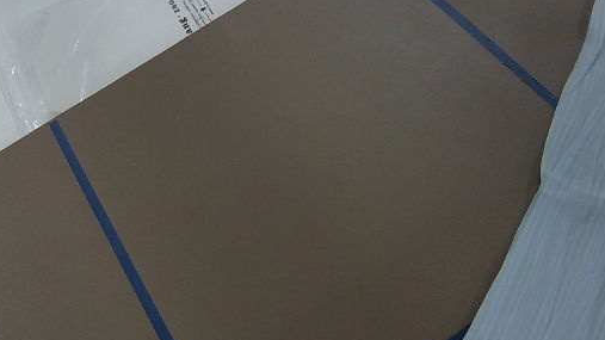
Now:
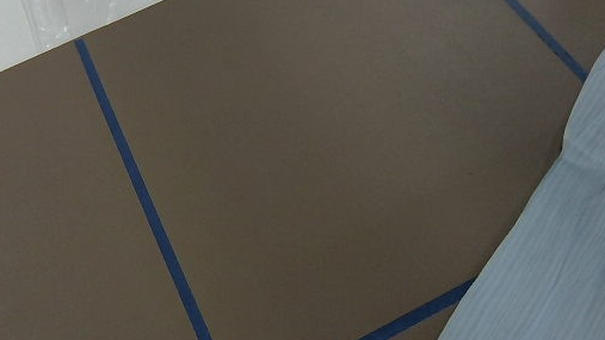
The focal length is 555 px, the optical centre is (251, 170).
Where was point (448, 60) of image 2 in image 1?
[418, 101]
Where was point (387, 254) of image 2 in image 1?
[379, 311]
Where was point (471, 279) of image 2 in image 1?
[465, 327]
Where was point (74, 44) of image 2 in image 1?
[49, 127]
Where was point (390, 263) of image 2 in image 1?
[384, 319]
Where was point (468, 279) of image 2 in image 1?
[462, 328]
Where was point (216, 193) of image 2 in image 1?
[205, 266]
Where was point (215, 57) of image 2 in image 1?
[189, 124]
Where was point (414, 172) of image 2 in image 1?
[397, 222]
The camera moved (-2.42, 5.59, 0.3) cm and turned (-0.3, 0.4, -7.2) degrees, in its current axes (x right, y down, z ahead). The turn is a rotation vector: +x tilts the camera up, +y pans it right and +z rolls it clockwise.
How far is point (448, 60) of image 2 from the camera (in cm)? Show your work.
Match in image 1: (418, 101)
Lens distortion: small
Corrected for the turn = (418, 101) rotated by (0.3, -0.4, 7.2) degrees = (421, 119)
Parallax in y = 119 - 60 = 59 px
Pixels from centre = 119 - 170 = -51 px
Depth = (focal length · move down - pixels from centre · move ahead) / parallax = (555 · 5.59 - (-51) · 0.3) / 59 = (3102.45 - (-15.3)) / 59 = 3117.75 / 59 = 52.8 cm
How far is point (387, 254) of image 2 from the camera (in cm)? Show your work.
Match in image 1: (379, 311)
Lens distortion: small
Corrected for the turn = (379, 311) rotated by (0.3, -0.4, 7.2) degrees = (356, 322)
Parallax in y = 322 - 254 = 68 px
Pixels from centre = 322 - 170 = 152 px
Depth = (focal length · move down - pixels from centre · move ahead) / parallax = (555 · 5.59 - 152 · 0.3) / 68 = (3102.45 - 45.6) / 68 = 3056.85 / 68 = 45.0 cm
